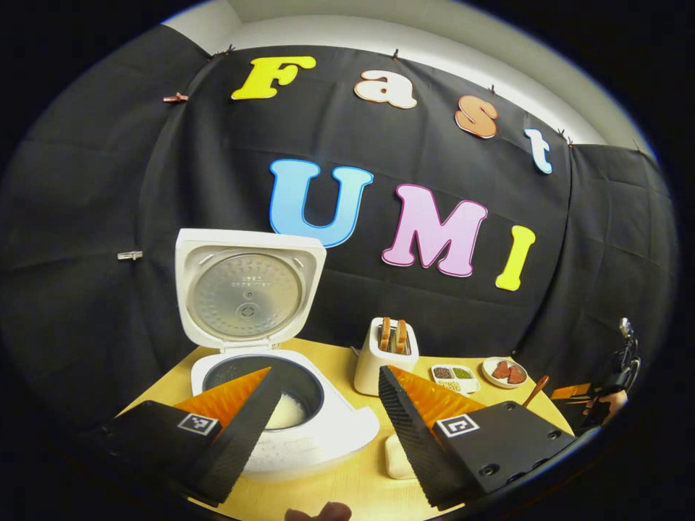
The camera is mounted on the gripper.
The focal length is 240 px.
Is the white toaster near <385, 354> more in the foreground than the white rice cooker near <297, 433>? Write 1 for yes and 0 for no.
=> 0
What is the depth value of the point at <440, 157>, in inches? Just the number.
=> 27.5
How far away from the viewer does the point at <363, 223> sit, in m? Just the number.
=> 0.729
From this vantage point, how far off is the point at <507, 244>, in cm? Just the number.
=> 77.0
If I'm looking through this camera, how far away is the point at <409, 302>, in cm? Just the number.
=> 79.4
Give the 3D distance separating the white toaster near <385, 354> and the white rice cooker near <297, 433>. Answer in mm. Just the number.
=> 292
